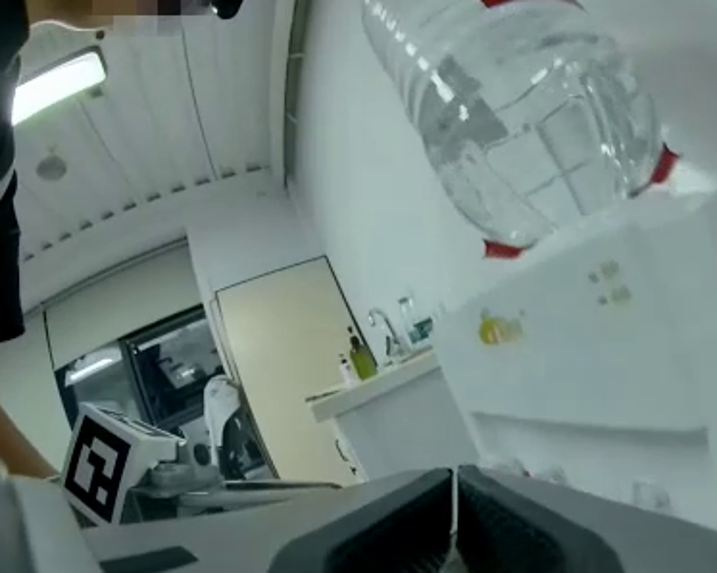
[request] Along the viewing direction, how far away is the spot at (375,110) (cm)? Format: JSON
[reply] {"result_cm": 100.1}
[request] Find any dispenser and give the pixel. Format: JSON
[reply] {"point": [646, 331]}
[request] How far back from the lens is the spot at (698,304) (cm)? Format: JSON
[reply] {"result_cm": 6.4}
